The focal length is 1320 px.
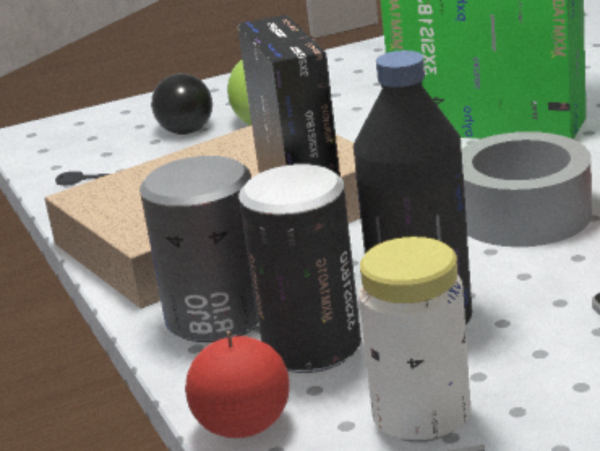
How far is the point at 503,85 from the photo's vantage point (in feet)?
3.72

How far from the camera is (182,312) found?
899 mm

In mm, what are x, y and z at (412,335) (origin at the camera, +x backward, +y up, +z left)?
(-736, -61, -63)

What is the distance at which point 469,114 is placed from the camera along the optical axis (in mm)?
1160

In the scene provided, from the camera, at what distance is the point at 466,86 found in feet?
3.77

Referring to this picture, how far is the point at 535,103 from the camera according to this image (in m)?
1.13

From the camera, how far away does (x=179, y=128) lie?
4.043 feet

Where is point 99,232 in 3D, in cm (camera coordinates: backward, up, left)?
(-98.5, -0.5, 14.6)

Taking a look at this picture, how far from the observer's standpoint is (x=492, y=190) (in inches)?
37.99

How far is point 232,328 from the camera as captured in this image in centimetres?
90.2

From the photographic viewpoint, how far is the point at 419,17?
113.8 cm
